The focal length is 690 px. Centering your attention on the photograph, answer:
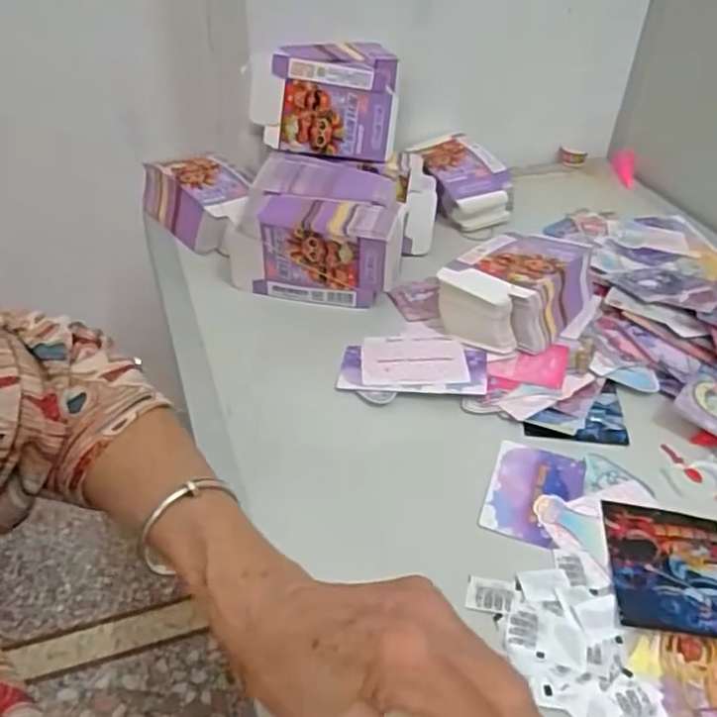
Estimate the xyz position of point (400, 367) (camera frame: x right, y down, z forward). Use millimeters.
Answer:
(35, 8, 576)

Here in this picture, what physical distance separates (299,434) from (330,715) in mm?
288

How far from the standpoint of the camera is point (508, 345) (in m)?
0.584

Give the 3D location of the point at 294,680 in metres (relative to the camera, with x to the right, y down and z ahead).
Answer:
(-0.024, 0.119, 0.255)

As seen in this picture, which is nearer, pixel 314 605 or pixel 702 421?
pixel 314 605

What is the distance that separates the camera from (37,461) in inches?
13.17

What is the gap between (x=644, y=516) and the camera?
1.557ft

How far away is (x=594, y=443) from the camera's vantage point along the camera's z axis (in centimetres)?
53.0

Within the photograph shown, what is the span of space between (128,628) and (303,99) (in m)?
0.835

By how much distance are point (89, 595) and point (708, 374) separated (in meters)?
0.964

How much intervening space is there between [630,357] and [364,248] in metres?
0.249

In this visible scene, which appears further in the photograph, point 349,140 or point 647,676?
point 349,140

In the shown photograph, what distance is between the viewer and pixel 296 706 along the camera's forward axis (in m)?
0.253

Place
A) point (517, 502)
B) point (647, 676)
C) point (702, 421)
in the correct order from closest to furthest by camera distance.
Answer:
point (647, 676)
point (517, 502)
point (702, 421)

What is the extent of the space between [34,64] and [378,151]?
0.464 meters

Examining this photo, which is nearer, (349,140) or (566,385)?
(566,385)

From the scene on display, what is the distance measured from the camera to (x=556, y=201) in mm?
911

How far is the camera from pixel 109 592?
3.626ft

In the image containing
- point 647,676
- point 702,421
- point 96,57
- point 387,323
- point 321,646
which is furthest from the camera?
point 96,57

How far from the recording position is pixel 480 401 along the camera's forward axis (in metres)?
0.549

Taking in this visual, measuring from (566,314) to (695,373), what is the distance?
120 mm

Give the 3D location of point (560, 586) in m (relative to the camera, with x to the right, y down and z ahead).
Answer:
(0.125, 0.142, 0.428)

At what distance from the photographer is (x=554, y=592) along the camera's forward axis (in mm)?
423
